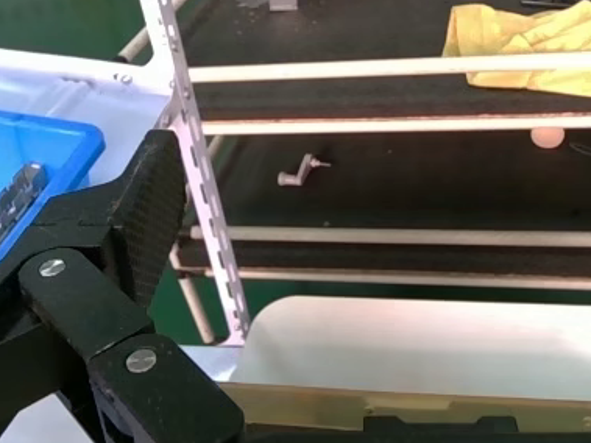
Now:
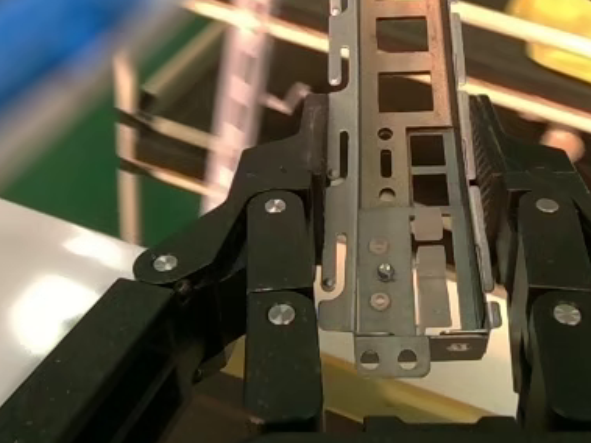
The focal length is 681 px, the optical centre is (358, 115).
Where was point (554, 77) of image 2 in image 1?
[491, 93]
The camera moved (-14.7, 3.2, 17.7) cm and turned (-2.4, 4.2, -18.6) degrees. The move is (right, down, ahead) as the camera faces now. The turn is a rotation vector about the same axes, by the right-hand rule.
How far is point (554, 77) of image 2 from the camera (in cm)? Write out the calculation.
Same point in image 1: (491, 93)
Lens distortion: small
Without the rotation = (491, 93) rotated by (2.4, -4.2, 18.6) degrees = (445, 100)
Disparity in x = 445 - 554 = -109 px
Pixels from centre = 445 - 358 = 87 px
Depth = (focal length * move right - pixels from centre * move ahead) / disparity = (681 * (-14.7) - 87 * 17.7) / (-109) = (-10010.7 - 1539.9) / (-109) = -11550.6 / (-109) = 106.0 cm
